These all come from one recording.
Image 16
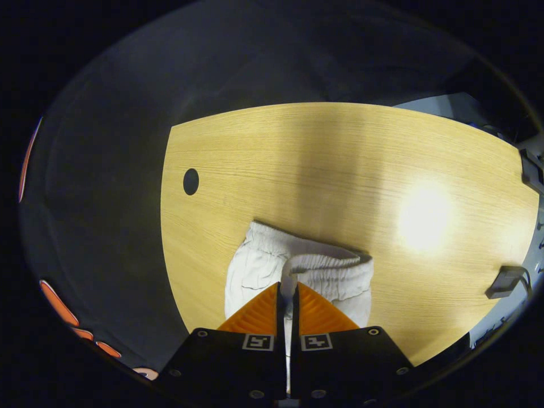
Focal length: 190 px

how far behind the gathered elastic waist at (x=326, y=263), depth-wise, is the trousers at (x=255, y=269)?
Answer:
around 7.6 centimeters
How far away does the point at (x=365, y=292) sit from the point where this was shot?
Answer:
around 15.4 centimeters
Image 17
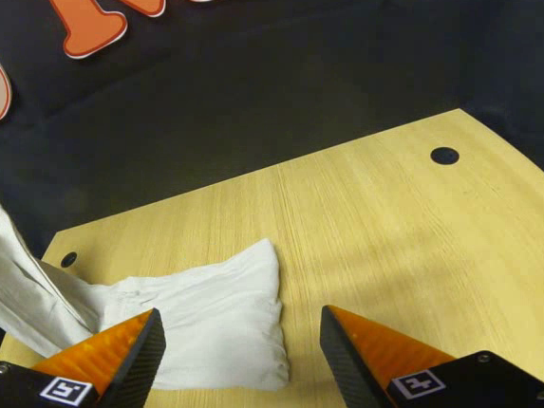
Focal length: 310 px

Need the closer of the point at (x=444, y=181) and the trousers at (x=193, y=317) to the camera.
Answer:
the trousers at (x=193, y=317)
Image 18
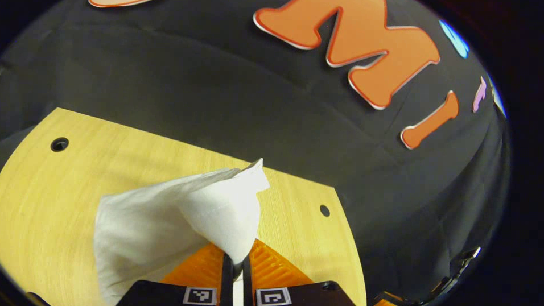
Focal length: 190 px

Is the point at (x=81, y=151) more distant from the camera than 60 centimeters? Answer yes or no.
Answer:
no
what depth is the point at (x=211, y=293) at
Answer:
around 5.3 centimeters
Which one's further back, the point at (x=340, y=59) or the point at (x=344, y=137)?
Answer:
the point at (x=344, y=137)
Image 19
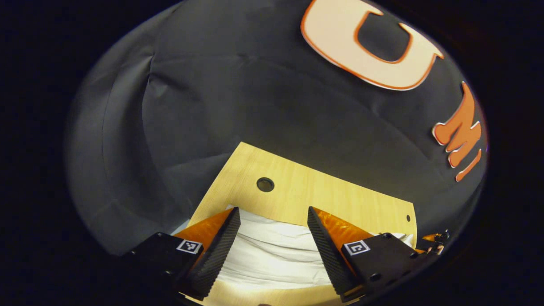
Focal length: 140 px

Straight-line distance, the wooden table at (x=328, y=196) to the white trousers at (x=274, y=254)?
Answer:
around 31.6 centimeters
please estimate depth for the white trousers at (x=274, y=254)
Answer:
around 28.7 centimeters
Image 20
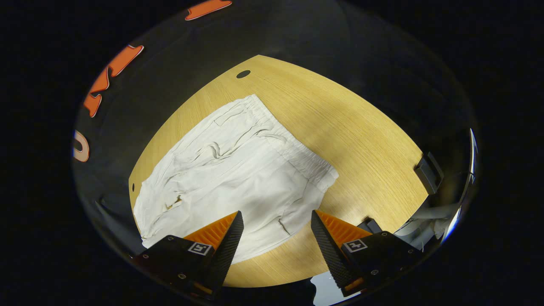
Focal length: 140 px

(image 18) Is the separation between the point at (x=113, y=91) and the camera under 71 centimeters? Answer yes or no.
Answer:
yes
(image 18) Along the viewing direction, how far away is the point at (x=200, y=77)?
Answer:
around 33.1 centimeters
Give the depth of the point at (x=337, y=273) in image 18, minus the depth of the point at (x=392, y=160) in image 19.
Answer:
10.3 centimeters
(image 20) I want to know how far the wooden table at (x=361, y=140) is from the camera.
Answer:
around 20.3 centimeters
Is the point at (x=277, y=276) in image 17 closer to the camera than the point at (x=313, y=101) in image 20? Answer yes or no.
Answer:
no
